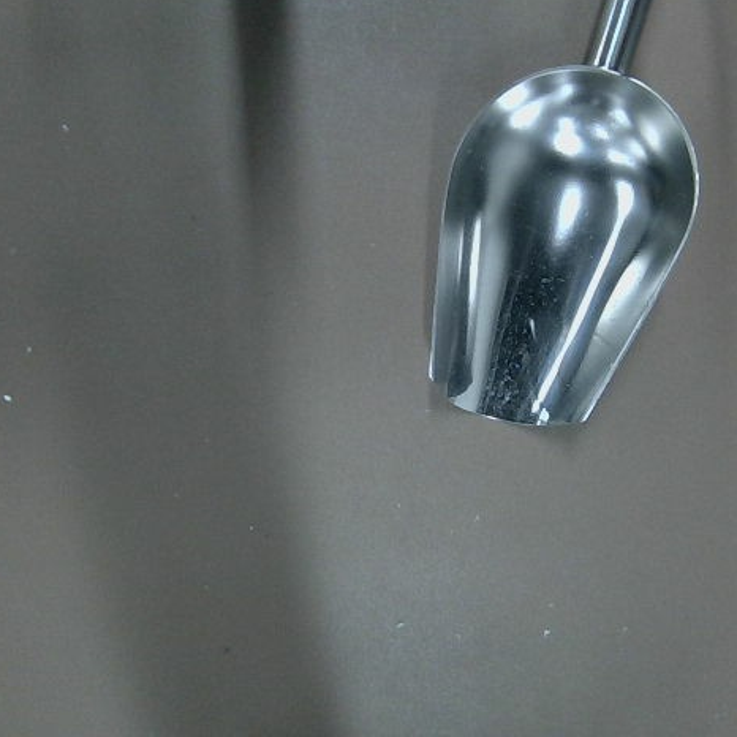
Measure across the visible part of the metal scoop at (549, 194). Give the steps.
Physical span ≈ 9.8 cm
Edge pixels: (451, 177), (690, 219)
Apparent span = sqrt((690 - 451)^2 + (219 - 177)^2) = 243 px
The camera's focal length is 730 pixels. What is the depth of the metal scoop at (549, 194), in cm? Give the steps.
Depth = focal length * physical span / apparent span = 730 * 9.8 / 243 = 29.4 cm
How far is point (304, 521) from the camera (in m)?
0.327
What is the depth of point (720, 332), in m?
0.328
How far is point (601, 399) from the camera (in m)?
0.328
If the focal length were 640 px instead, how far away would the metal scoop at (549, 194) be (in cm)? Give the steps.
Depth = focal length * physical span / apparent span = 640 * 9.8 / 243 = 25.8 cm
